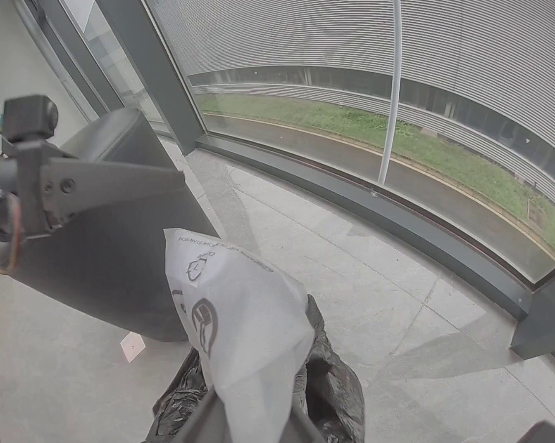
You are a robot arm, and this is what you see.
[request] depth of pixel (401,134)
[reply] 0.474 metres
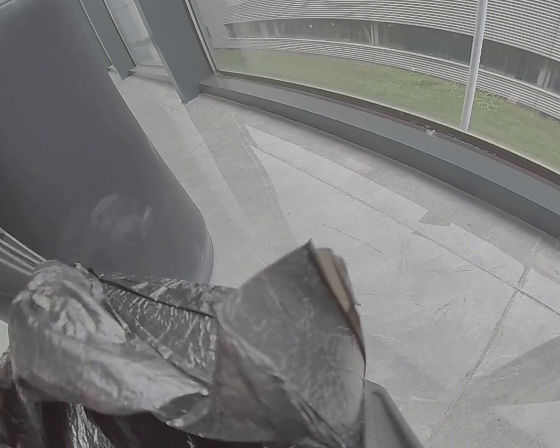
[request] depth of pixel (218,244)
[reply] 0.503 metres
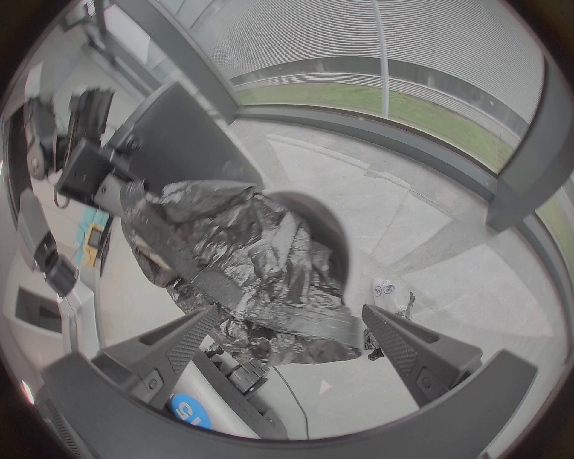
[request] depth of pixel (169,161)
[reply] 0.239 metres
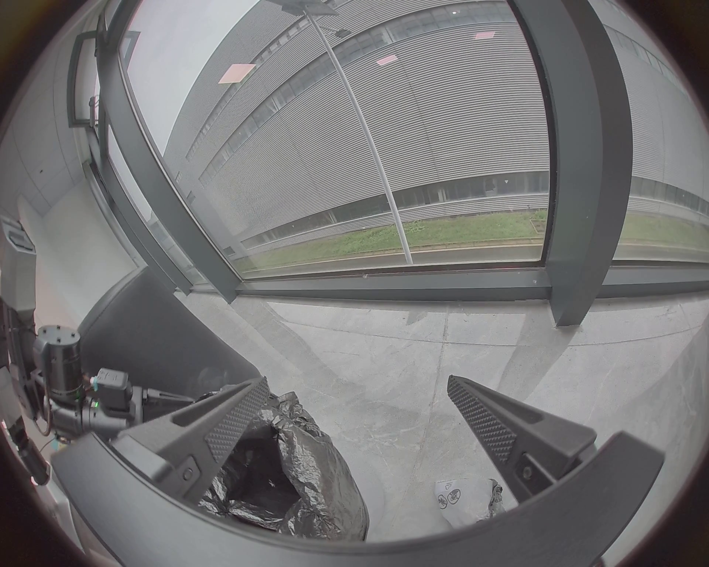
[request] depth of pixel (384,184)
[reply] 0.431 metres
